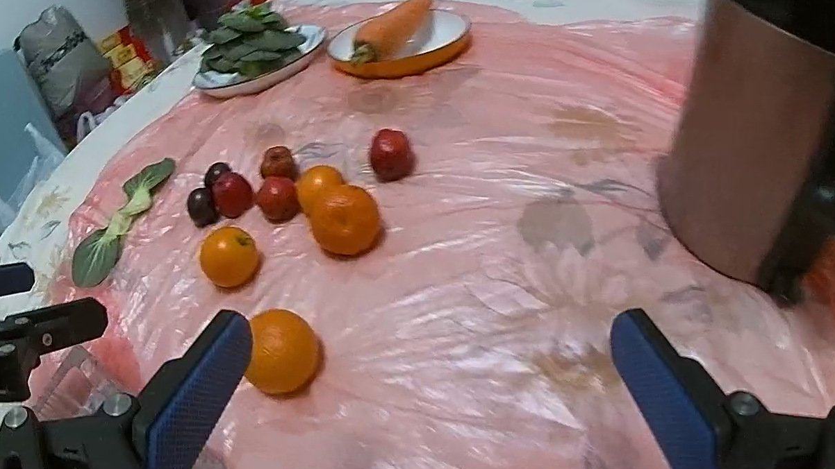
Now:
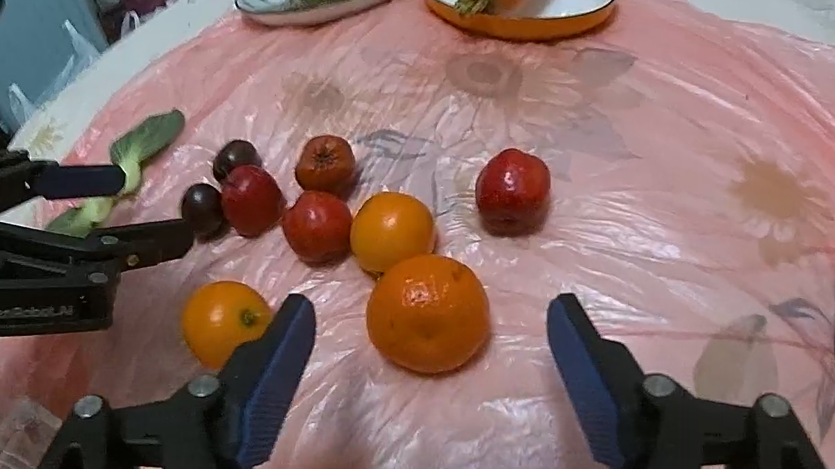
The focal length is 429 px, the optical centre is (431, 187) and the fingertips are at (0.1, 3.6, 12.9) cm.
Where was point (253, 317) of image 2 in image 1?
[244, 240]
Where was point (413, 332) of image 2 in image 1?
[335, 220]
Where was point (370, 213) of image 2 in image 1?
[307, 178]
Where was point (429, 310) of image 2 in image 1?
[342, 205]
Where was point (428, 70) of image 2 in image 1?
[336, 104]
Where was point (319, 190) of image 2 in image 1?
[276, 175]
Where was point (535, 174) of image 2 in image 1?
[399, 139]
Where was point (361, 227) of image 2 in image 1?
[303, 187]
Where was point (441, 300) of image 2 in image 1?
[348, 200]
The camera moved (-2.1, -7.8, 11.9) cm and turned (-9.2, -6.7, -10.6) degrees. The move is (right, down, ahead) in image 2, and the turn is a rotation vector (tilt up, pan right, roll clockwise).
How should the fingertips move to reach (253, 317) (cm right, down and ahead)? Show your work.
Same point in image 1: (244, 240)
Lens distortion: noticeable, but triangulation still works here
With the camera's turn undone = (244, 240) rotated by (9.2, 6.7, 10.6) degrees = (301, 141)
Parallax in y = 141 − 317 = -176 px
Pixels from centre = 141 − 187 = -46 px
Depth = (focal length × move down − pixels from centre × move ahead) / parallax = (429 × (-7.8) − (-46) × 11.9) / (-176) = (-3346.2 − (-547.4)) / (-176) = -2798.8 / (-176) = 15.9 cm
Right of the camera ≈ -7.3 cm
Down from the camera ≈ 5.3 cm
Offset = (right, down, depth) − fingertips = (-7.3, 5.3, 15.9) − (0.1, 3.6, 12.9) = (-7.4, 1.7, 3.0) cm
Between the fingers? no
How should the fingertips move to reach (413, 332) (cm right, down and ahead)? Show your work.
Same point in image 1: (335, 220)
Lens distortion: small
With the camera's turn undone = (335, 220) rotated by (9.2, 6.7, 10.6) degrees = (388, 138)
Parallax in y = 138 − 332 = -194 px
Pixels from centre = 138 − 187 = -49 px
Depth = (focal length × move down − pixels from centre × move ahead) / parallax = (429 × (-7.8) − (-49) × 11.9) / (-194) = (-3346.2 − (-583.1)) / (-194) = -2763.1 / (-194) = 14.2 cm
Right of the camera ≈ -0.6 cm
Down from the camera ≈ 5.0 cm
Offset = (right, down, depth) − fingertips = (-0.6, 5.0, 14.2) − (0.1, 3.6, 12.9) = (-0.7, 1.4, 1.3) cm
Between the fingers? maybe
